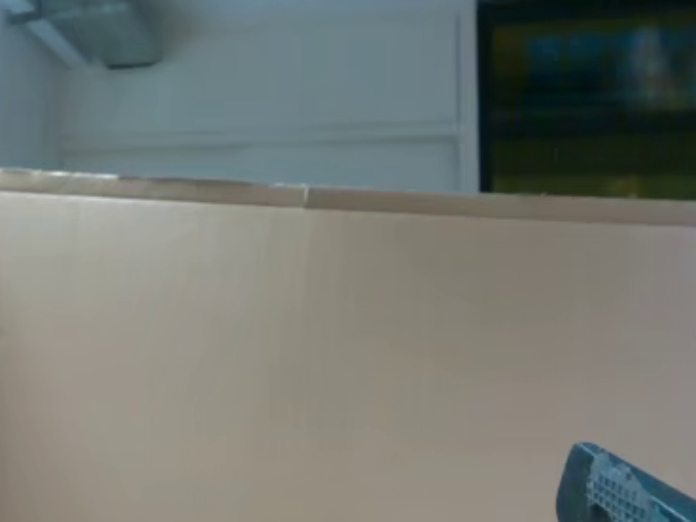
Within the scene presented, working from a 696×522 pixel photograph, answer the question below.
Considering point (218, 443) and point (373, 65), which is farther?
point (373, 65)

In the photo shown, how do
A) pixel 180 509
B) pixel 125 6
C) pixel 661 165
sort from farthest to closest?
pixel 661 165, pixel 125 6, pixel 180 509

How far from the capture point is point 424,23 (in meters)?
2.805

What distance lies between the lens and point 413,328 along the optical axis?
2.672 ft

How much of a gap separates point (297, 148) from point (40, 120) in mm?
1227

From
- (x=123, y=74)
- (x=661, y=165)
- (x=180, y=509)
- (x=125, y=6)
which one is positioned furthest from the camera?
(x=123, y=74)

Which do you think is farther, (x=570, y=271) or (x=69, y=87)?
(x=69, y=87)

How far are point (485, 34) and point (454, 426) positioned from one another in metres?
2.369

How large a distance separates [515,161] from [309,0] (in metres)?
1.161

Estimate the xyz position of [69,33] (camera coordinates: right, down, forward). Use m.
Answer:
(-1.257, -1.032, 2.609)

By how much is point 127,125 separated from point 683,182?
2.407 meters

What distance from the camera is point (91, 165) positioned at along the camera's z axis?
9.206ft

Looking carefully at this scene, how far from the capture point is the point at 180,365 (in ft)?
2.683

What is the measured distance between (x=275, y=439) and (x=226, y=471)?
78 mm

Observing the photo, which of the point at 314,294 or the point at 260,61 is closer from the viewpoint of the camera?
the point at 314,294

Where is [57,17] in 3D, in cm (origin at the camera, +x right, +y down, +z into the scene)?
(-126.3, -106.3, 251.0)

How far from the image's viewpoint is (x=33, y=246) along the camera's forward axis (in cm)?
85.2

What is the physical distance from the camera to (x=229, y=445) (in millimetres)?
799

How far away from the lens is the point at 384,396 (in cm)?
80.2

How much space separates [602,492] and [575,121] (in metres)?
2.842

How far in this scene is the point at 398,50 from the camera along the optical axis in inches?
110.18

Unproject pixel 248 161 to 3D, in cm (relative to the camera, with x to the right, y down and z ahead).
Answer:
(-45.8, -45.2, 276.3)

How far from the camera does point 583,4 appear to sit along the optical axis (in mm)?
2777
